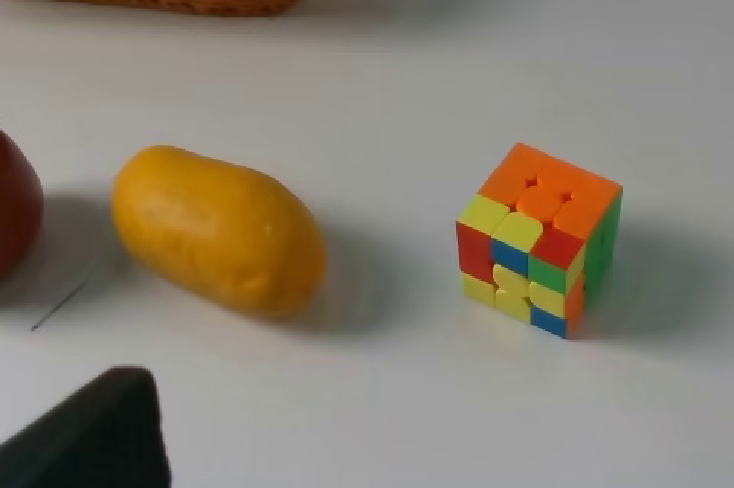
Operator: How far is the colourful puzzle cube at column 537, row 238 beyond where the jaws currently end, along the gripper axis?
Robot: approx. 9.5 inches
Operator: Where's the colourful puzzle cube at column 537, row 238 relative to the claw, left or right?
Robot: right
